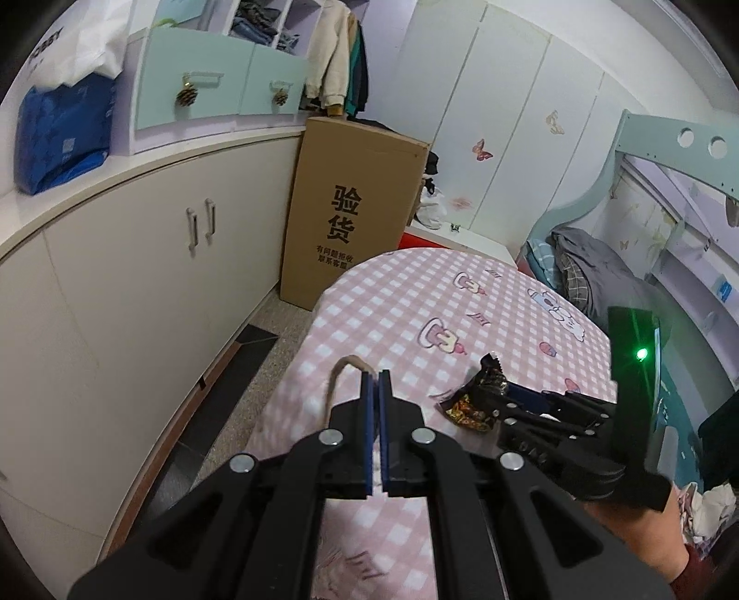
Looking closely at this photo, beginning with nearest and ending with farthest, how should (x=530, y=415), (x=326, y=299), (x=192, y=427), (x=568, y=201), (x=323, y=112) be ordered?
1. (x=530, y=415)
2. (x=326, y=299)
3. (x=192, y=427)
4. (x=323, y=112)
5. (x=568, y=201)

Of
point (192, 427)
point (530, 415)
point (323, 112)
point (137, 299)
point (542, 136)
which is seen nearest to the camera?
point (530, 415)

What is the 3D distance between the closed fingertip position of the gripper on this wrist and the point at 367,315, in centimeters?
15.9

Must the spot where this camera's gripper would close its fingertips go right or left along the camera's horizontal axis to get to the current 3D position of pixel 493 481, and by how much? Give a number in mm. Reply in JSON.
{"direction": "right", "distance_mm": 34}

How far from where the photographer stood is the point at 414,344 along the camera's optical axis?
0.891 feet

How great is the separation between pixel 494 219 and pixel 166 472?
1.99 m

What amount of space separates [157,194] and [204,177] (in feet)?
0.48

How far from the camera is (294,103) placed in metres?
0.85

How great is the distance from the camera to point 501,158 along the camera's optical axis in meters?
1.34

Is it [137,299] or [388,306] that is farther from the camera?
[137,299]

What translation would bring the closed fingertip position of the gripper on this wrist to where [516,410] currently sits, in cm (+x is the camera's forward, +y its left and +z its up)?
(3.7, -10.0, -3.5)

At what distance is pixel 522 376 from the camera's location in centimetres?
27.6

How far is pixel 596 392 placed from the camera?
286 millimetres

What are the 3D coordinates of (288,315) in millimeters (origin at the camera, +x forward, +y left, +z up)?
(1253, 377, -29)

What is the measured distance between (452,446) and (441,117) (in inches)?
65.97

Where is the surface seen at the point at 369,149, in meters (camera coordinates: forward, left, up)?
(0.855, 0.008, 0.540)

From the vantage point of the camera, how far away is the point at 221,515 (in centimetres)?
4.5

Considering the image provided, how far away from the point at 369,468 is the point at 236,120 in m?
0.91

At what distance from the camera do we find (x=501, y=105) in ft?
3.80

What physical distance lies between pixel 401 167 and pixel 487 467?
0.97m

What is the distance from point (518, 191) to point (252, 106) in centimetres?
146.9

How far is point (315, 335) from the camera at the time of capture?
0.25 m

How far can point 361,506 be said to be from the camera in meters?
0.14

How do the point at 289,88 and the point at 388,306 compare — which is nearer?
the point at 388,306

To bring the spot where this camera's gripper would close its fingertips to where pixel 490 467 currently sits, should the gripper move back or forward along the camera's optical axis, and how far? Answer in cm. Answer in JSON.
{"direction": "back", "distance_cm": 6.3}

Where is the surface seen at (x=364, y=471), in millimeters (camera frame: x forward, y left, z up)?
(68, 2, -44)
